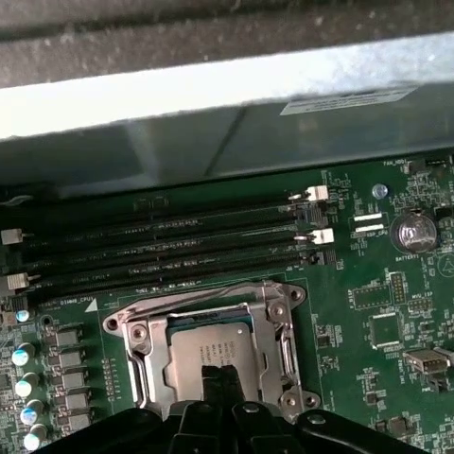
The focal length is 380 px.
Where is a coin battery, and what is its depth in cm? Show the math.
Position in the image: (410, 230)
Edge pixels: (391, 239), (436, 226)
Span in pixels = sqrt((436 - 391)^2 + (239 - 226)^2) = 47 px
True span: about 2.3 cm
Distance from the camera = focal length * true span / span in pixels = 380 * 2.3 / 47 = 18.6 cm
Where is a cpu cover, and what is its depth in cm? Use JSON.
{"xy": [150, 356], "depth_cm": 18.2}
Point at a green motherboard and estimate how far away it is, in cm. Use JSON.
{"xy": [382, 284], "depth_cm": 19.6}
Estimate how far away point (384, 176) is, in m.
0.196
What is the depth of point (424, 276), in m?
0.197
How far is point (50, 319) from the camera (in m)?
0.186
